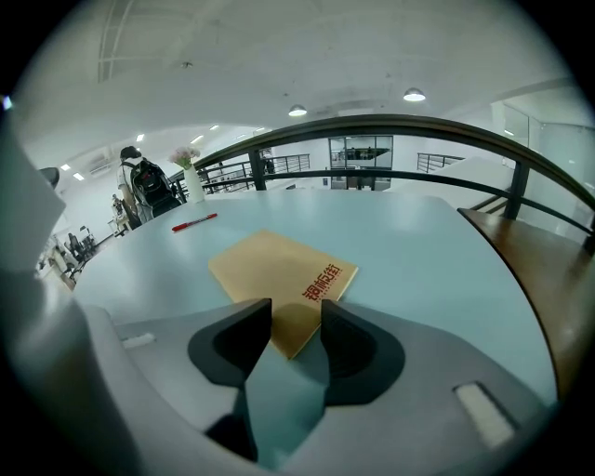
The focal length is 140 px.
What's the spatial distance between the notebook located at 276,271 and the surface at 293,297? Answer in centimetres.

Approx. 3 centimetres.

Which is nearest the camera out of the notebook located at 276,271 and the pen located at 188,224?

The notebook.

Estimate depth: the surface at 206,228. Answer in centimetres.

Approx. 33 centimetres.

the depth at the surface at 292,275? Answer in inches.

Approx. 5 inches.

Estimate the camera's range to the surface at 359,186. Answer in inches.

Approx. 288 inches.

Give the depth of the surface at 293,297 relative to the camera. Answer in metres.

Approx. 0.12 metres.

